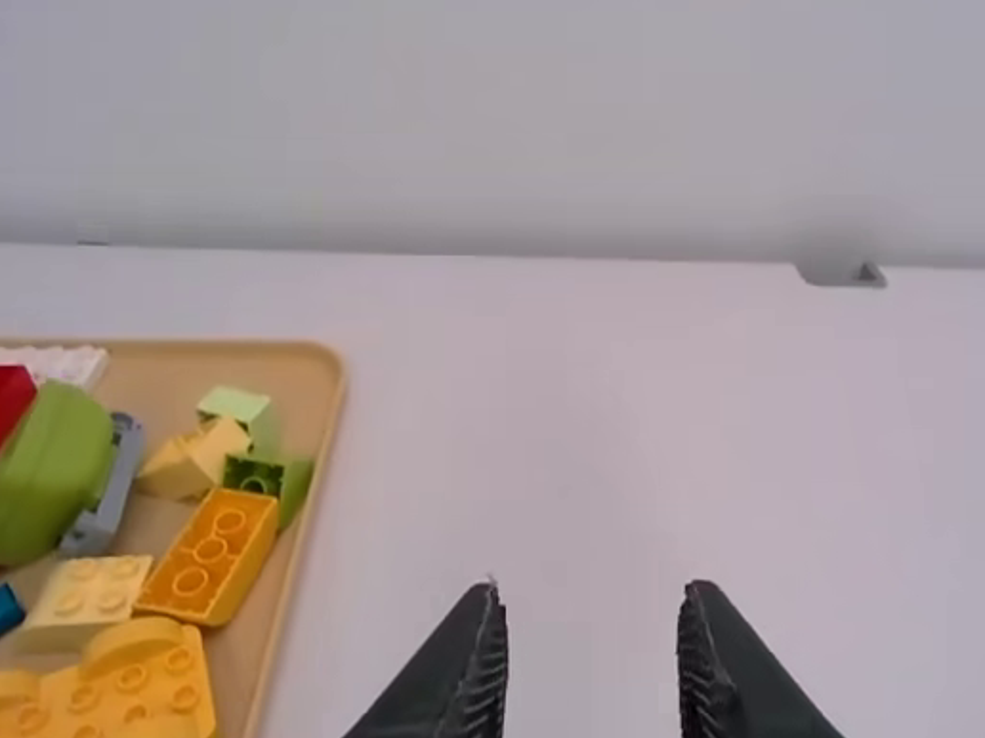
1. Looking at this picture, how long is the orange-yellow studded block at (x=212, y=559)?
I'd say 6.2 cm.
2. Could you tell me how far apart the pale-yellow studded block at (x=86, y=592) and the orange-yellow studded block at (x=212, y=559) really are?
Approximately 4.7 cm.
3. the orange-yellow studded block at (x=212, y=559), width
About 3.9 cm across.
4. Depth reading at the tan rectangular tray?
Roughly 43.6 cm.
